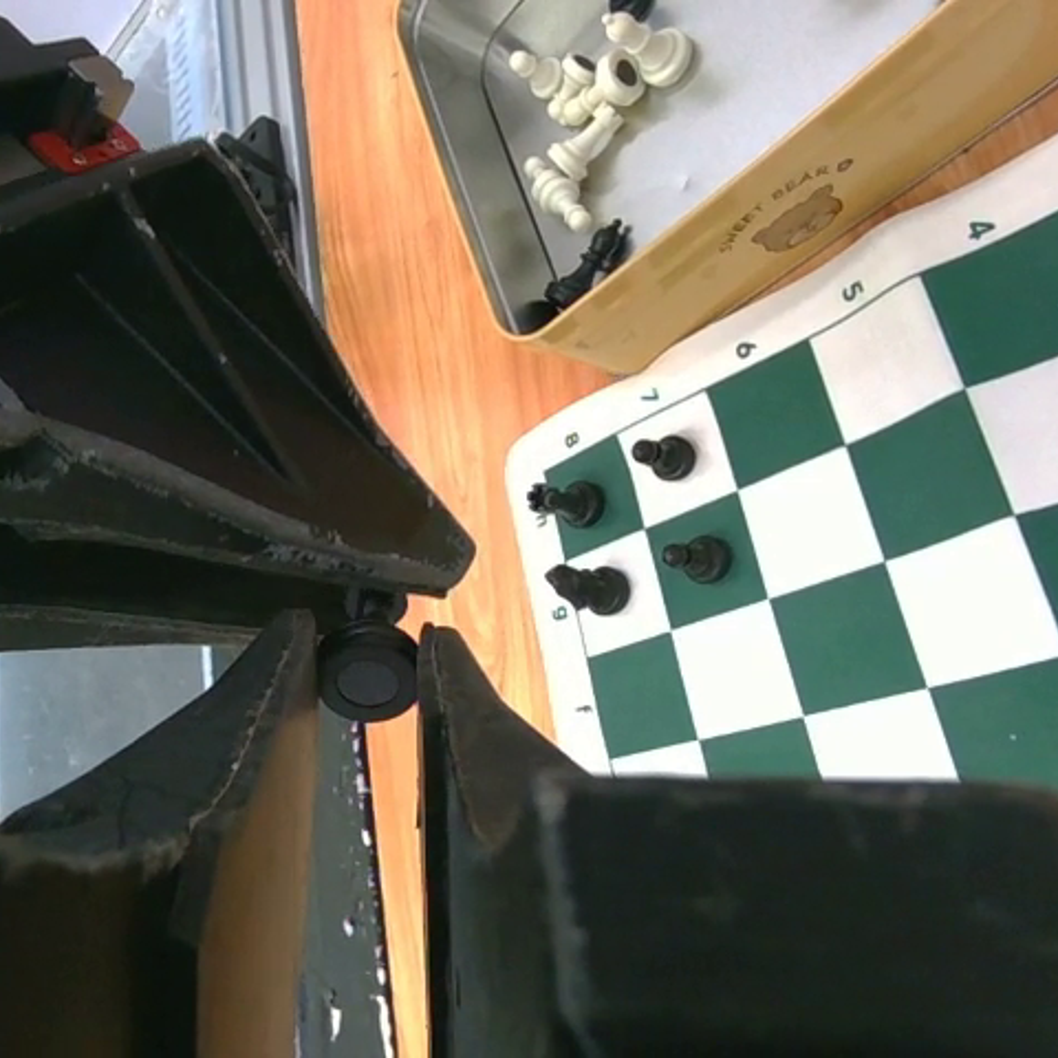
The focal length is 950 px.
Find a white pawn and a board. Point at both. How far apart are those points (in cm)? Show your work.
White pawn: pixel (576, 153), depth ≈ 35.6 cm
Board: pixel (1017, 424), depth ≈ 24.9 cm
Difference in the image plane ≈ 15.0 cm
Depth difference = 35.6 - 24.9 = 10.7 cm
Straight-line distance = √(difference in the image plane² + depth difference²) = √(15.0² + 10.7²) = 18.4 cm
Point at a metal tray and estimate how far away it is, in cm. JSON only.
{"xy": [783, 54], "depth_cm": 31.0}
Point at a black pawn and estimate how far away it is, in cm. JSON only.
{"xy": [699, 556], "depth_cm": 30.7}
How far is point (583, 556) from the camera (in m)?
0.353
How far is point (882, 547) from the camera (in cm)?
27.2
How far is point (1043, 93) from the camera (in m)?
0.253
